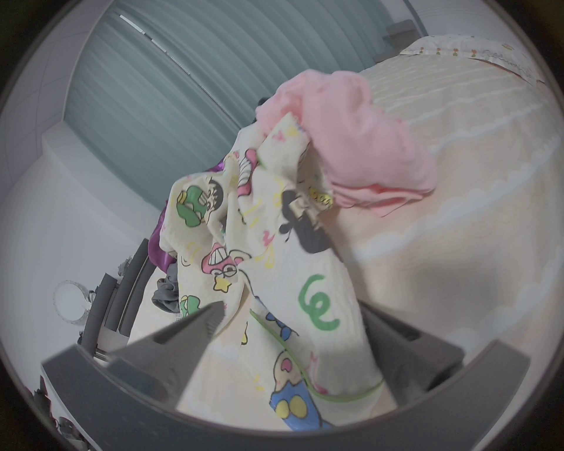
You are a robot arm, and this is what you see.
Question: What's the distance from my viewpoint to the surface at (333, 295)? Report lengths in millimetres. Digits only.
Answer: 58

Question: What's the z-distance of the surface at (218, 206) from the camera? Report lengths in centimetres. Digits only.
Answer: 14.3

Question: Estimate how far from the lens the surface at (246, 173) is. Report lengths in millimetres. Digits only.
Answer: 112

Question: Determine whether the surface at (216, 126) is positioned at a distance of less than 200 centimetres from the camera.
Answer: yes

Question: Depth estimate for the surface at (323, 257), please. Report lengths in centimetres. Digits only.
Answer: 6.5

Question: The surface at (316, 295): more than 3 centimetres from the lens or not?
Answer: yes

